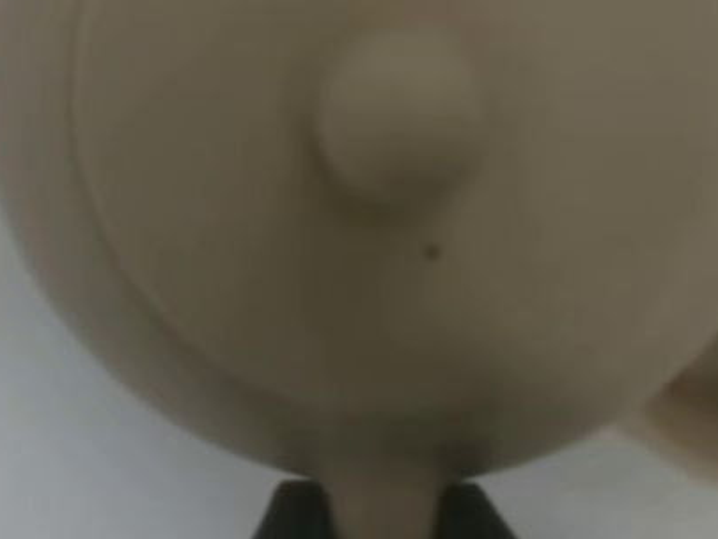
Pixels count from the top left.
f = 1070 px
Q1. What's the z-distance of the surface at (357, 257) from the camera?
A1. 11.2 cm.

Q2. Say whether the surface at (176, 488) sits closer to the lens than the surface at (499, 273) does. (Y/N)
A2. N.

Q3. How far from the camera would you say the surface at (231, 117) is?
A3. 10.9 cm.

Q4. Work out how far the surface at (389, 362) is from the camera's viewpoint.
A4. 11.4 cm.

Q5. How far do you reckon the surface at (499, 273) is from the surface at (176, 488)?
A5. 14.7 cm.

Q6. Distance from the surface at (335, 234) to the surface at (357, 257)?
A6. 0.3 cm.

